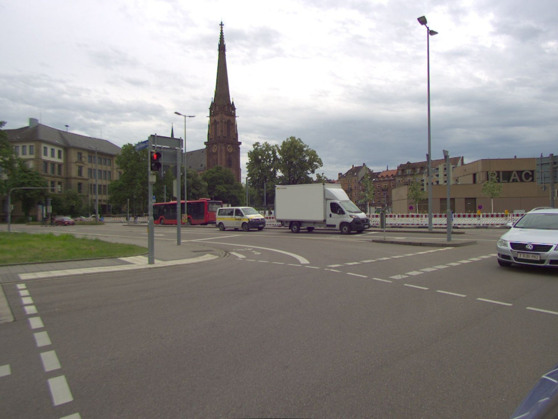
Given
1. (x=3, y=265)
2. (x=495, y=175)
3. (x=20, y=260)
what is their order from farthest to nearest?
(x=495, y=175) → (x=20, y=260) → (x=3, y=265)

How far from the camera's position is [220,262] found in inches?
414

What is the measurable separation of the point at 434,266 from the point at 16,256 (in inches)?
480

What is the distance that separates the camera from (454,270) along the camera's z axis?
8409 mm

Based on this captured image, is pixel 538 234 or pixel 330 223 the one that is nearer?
pixel 538 234

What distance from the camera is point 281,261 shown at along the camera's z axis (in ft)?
34.2

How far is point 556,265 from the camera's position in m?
7.70

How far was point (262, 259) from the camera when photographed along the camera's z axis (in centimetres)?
1100

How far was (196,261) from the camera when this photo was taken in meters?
10.7

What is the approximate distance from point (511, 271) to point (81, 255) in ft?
40.9

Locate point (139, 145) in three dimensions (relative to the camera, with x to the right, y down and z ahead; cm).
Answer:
(-418, -184, 1031)

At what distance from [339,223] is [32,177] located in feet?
263

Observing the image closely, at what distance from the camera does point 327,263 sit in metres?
9.45

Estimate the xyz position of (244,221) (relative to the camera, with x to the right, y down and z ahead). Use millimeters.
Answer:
(-2721, 887, 27504)

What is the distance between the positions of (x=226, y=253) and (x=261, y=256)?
253 cm

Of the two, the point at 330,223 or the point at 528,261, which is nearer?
the point at 528,261

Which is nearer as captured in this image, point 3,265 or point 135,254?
point 3,265

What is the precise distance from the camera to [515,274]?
780cm

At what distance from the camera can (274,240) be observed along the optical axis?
773 inches

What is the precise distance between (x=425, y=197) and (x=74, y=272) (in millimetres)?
36107

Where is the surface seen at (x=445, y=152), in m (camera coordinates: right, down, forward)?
(6.92, -2.29, 14.45)

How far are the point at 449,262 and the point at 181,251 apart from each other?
9.69 meters

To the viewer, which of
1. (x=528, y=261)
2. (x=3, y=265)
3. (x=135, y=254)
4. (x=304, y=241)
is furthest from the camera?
(x=304, y=241)
